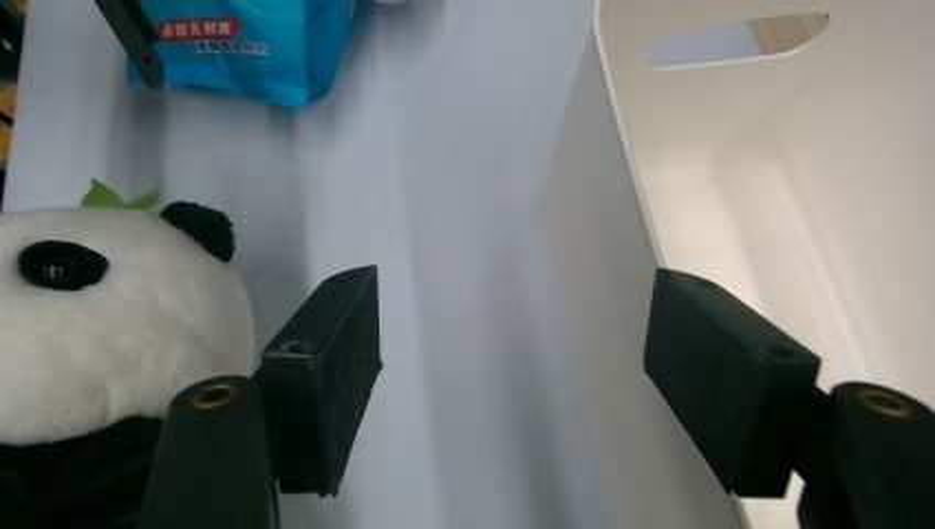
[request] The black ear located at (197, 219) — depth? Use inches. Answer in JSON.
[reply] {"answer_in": 8.5}
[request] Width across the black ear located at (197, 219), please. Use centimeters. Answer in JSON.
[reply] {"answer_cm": 1.6}
